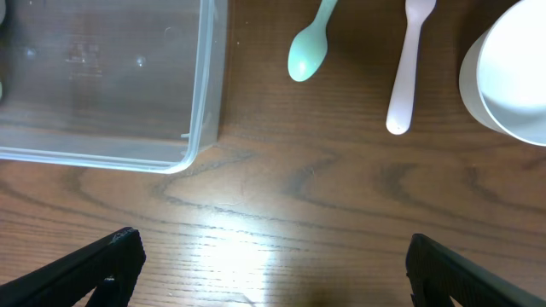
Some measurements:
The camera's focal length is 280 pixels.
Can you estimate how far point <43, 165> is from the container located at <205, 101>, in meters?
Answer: 0.192 m
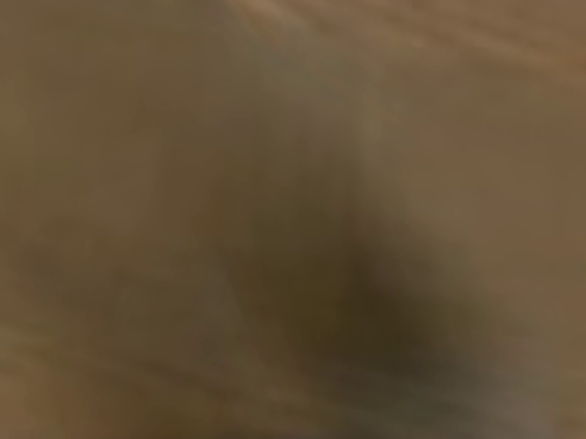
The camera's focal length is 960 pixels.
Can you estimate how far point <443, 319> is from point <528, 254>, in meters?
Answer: 0.048 m
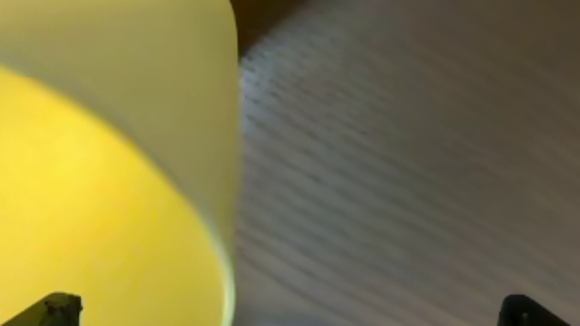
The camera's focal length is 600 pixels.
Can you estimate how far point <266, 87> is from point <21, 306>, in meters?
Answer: 0.076 m
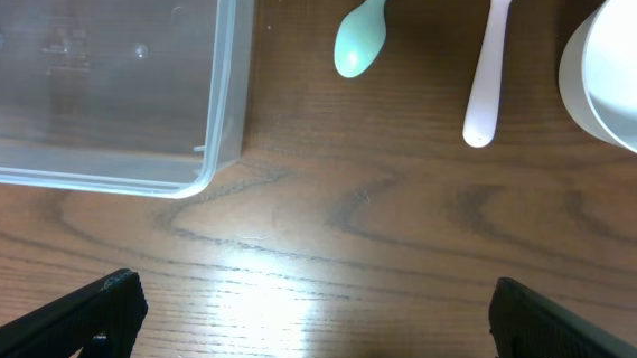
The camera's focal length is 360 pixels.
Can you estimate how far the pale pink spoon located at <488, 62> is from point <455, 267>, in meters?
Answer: 0.153 m
